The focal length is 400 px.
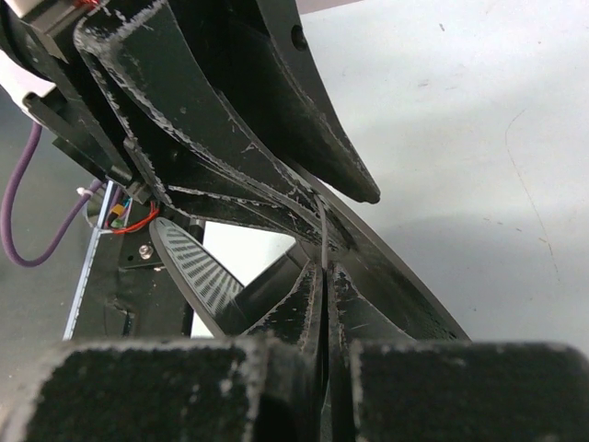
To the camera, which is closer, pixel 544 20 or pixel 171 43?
pixel 171 43

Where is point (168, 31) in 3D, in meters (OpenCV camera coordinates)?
(-0.033, -0.050, 0.107)

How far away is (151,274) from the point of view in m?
0.41

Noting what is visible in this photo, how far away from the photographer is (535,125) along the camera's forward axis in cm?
35.4

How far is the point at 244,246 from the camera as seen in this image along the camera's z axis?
0.39 meters

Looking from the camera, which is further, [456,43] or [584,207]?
[456,43]

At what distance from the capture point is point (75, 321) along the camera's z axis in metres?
0.41

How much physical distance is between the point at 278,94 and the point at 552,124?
1.041ft

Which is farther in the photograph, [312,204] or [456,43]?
[456,43]

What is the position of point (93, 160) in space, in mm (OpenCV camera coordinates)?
(-164, -49, 338)

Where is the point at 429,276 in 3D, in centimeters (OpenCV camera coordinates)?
(11.2, 4.6, 32.0)

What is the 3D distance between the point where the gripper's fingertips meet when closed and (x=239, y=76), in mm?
82

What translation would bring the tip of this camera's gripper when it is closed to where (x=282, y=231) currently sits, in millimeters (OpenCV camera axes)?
(-17, -13, 32)

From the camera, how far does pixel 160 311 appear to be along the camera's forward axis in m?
0.38

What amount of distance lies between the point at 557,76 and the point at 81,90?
0.42 metres

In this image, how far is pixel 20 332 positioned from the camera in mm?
423

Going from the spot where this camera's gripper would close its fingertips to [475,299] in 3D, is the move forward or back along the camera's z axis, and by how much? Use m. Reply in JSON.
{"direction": "forward", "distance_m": 0.151}

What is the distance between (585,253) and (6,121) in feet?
2.48

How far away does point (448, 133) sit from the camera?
380 millimetres

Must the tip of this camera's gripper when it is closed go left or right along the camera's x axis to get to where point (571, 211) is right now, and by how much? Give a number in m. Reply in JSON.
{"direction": "right", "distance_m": 0.217}

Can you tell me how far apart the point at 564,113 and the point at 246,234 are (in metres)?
0.33

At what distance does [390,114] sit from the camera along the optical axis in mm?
412

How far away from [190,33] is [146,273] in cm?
31.5

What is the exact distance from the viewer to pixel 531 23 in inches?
16.25

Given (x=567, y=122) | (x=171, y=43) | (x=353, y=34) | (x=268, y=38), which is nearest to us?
(x=171, y=43)

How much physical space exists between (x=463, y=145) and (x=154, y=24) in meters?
0.33

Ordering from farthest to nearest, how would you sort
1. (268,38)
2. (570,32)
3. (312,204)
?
(570,32)
(312,204)
(268,38)
